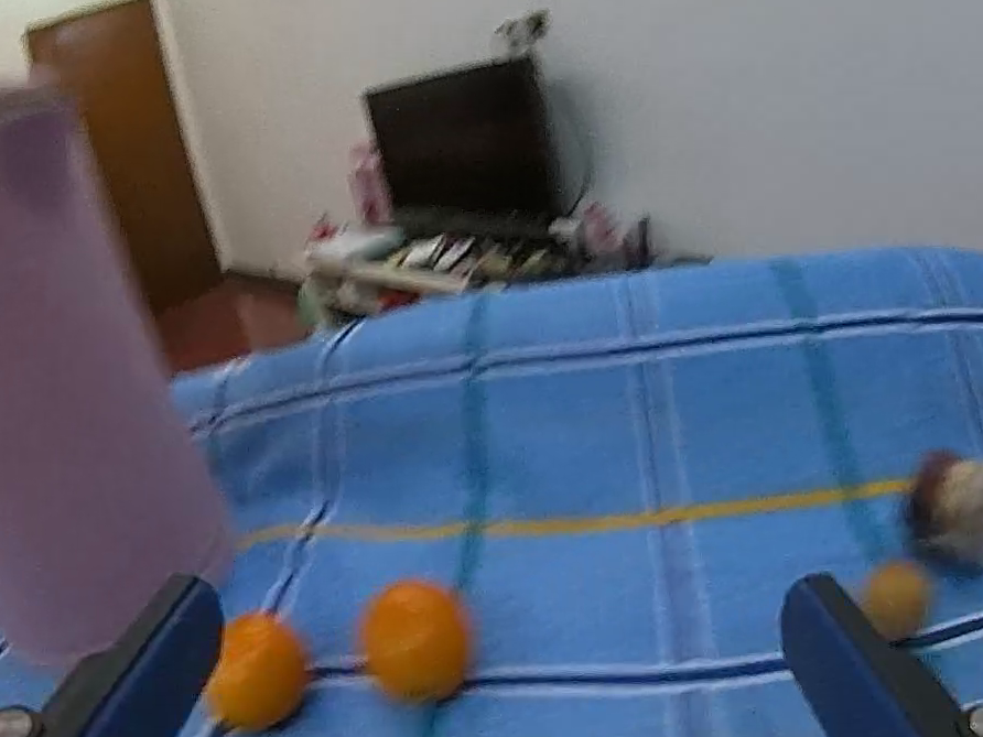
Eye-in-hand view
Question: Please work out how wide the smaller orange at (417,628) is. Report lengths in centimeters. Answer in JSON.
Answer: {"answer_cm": 3.4}

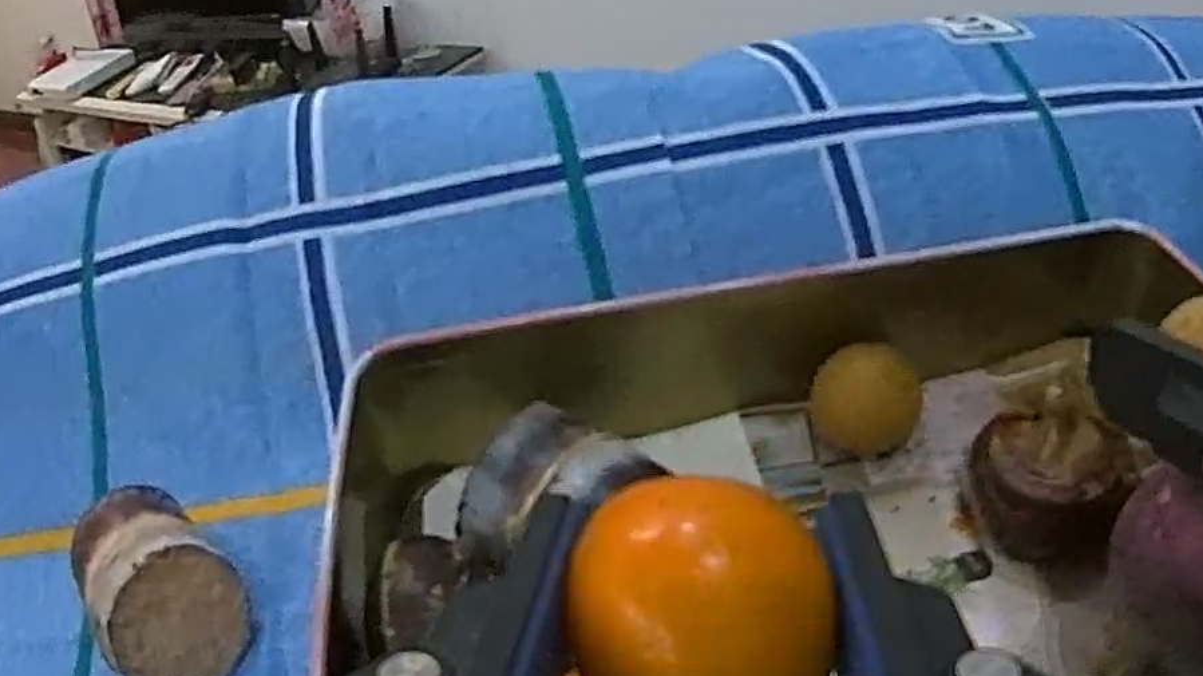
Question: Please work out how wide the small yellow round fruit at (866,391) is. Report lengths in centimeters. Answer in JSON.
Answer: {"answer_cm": 2.6}

